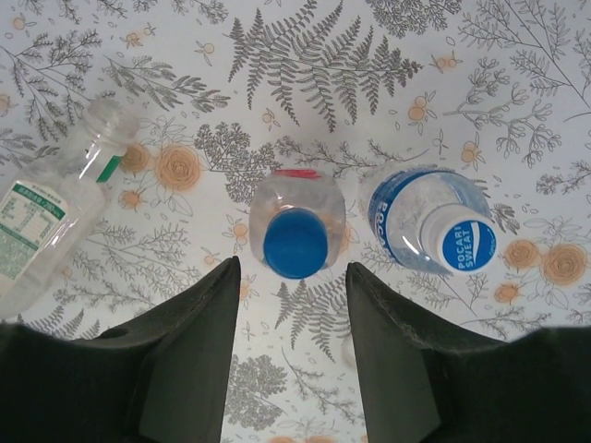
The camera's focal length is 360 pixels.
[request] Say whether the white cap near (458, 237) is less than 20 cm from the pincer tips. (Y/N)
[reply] Y
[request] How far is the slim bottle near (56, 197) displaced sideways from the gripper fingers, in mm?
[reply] It's 185 mm to the left.
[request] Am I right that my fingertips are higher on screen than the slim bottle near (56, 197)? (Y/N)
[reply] N.
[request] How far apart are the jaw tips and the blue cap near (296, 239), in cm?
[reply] 1.2 cm from the fingertips.
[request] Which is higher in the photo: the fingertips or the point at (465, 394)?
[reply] In the photo, the fingertips appear higher than the point at (465, 394).
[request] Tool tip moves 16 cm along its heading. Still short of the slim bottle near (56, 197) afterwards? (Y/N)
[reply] N
